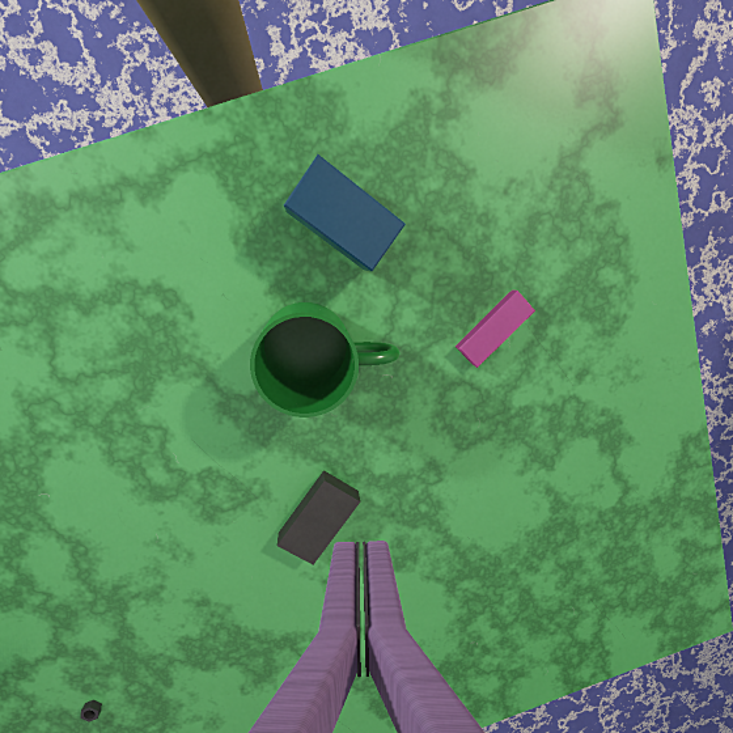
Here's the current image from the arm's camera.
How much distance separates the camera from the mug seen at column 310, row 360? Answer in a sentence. Looking through the camera, the mug seen at column 310, row 360 is about 0.40 m away.
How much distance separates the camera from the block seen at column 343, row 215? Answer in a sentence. Looking through the camera, the block seen at column 343, row 215 is about 0.33 m away.
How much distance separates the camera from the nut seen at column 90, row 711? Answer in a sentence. Looking through the camera, the nut seen at column 90, row 711 is about 0.46 m away.
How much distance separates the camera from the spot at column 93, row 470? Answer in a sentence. Looking through the camera, the spot at column 93, row 470 is about 0.40 m away.
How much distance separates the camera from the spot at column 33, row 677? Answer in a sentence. Looking through the camera, the spot at column 33, row 677 is about 0.44 m away.
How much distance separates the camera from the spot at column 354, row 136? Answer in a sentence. Looking through the camera, the spot at column 354, row 136 is about 0.37 m away.
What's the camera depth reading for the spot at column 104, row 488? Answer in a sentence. In this image, the depth of the spot at column 104, row 488 is roughly 0.41 m.
